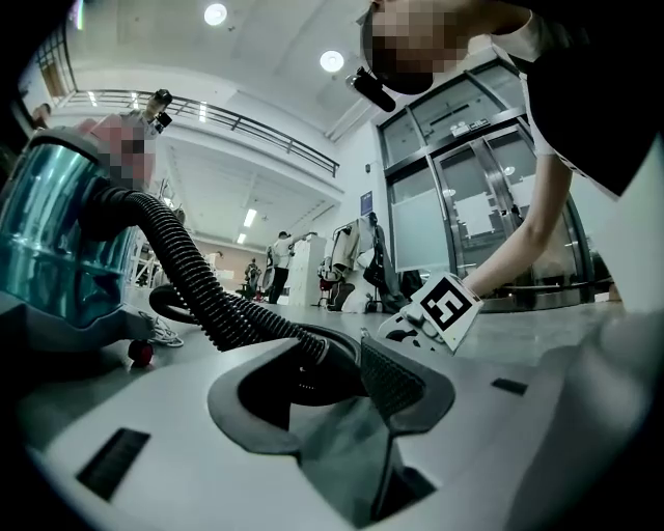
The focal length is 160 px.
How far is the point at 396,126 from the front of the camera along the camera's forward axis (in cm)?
307.1

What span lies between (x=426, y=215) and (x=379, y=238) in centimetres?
90.5

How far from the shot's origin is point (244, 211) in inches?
172.69

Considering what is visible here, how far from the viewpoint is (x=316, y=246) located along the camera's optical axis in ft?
11.036

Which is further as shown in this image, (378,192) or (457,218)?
(378,192)

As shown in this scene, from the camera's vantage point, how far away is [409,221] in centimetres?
246.4

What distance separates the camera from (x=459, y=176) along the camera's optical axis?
181.5 centimetres

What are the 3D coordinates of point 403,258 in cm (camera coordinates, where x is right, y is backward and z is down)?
(119.5, -244.2, -7.5)

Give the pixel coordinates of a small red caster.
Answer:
(140, 354)

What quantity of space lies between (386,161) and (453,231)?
7.536ft

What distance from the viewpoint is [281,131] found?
9.982 ft

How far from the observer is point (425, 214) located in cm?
223.4

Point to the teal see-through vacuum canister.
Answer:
[47, 240]

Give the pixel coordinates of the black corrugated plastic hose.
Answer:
(192, 273)

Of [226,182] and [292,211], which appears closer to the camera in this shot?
[226,182]

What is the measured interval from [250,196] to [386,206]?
341.6 centimetres

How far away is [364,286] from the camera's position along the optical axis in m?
2.098

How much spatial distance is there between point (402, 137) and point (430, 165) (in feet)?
4.955

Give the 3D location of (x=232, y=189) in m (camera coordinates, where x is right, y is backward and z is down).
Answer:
(-2.471, -3.392, -1.883)
